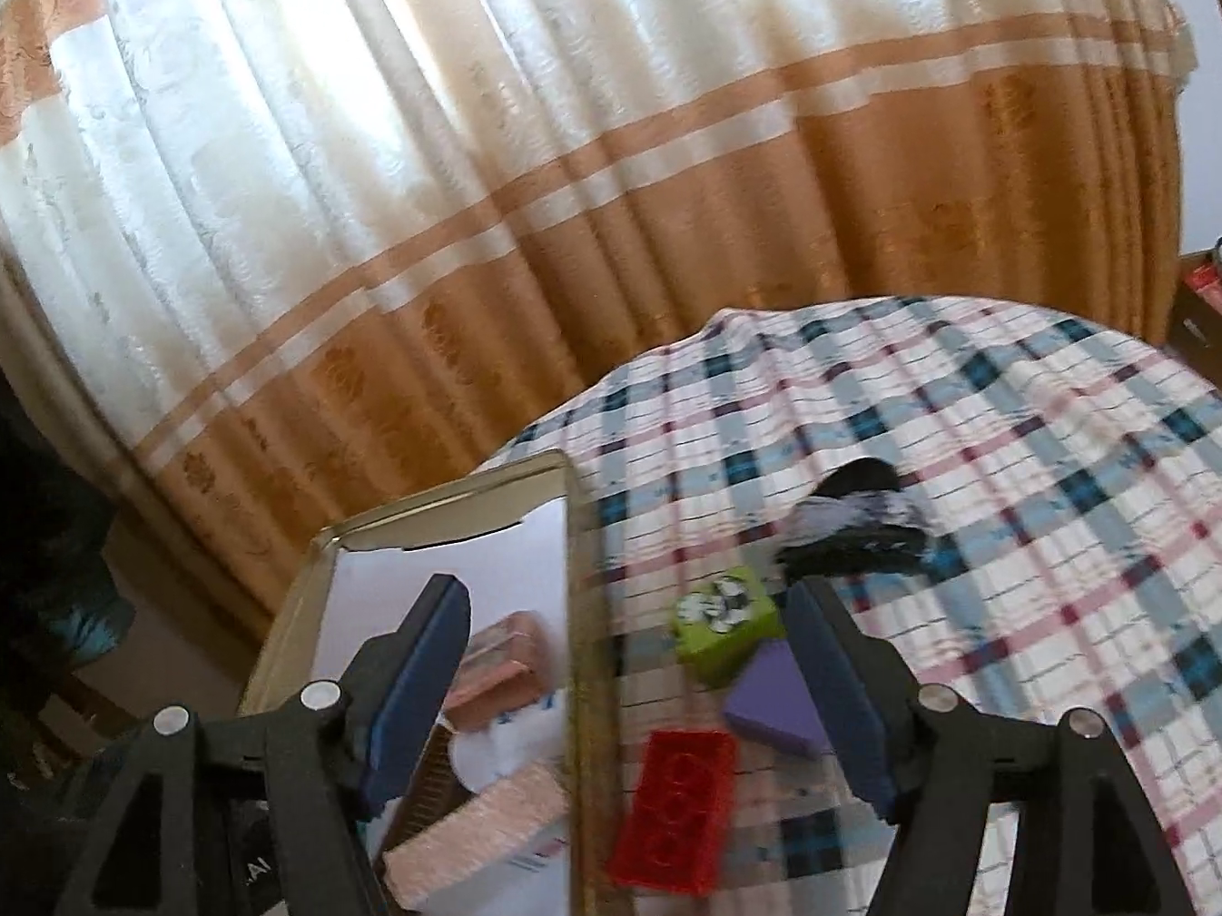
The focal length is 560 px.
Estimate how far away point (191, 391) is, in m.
0.722
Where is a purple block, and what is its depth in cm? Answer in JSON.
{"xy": [773, 701], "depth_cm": 18.5}
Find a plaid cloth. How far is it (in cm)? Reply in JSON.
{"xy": [1073, 537], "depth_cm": 18.4}
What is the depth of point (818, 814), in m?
0.157
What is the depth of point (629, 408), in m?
0.409
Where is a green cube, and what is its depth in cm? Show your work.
Location: (724, 624)
Endpoints: (682, 662), (764, 586)
Size in the image = √((764 − 682)² + (662 − 586)²) = 112 px
Real size ≈ 4.5 cm
Depth = focal length × real size / size in the image = 560 × 4.5 / 112 = 22.5 cm
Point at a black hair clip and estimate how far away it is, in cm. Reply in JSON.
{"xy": [860, 528], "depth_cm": 21.9}
